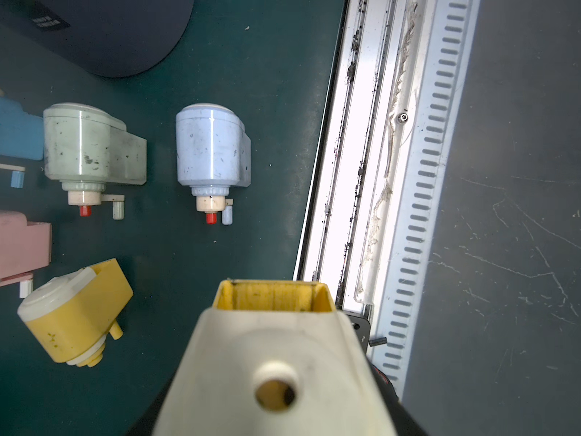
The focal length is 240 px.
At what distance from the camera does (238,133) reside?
20.7 centimetres

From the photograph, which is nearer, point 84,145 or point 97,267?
point 84,145

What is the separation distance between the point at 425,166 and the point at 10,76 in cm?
50.6

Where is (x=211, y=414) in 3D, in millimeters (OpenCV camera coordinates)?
(-17, 39, 52)

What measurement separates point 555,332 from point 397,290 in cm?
15.9

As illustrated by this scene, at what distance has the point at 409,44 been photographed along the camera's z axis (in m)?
0.264

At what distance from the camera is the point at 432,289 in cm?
27.5

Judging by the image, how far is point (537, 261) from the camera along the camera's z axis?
0.891ft

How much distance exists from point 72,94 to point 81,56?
0.078m

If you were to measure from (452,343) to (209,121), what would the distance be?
0.320 m

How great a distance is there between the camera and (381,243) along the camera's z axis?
27.5 centimetres

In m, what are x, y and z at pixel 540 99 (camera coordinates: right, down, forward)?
(0.251, -0.112, 0.264)

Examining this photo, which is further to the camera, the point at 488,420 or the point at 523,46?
the point at 488,420

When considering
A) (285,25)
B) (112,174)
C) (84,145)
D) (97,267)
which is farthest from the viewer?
(285,25)

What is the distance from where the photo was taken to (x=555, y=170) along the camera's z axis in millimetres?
267

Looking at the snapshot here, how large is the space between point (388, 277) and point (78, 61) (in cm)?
39.1

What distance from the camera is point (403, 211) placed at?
0.272 metres

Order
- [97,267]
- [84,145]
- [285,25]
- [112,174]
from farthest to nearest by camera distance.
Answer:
[285,25], [97,267], [112,174], [84,145]

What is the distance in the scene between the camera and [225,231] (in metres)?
0.279

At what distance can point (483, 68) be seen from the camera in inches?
10.36

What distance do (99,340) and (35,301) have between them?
2.49 inches

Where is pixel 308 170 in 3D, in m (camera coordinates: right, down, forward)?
(0.019, -0.051, 0.276)

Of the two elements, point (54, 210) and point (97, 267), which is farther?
point (54, 210)
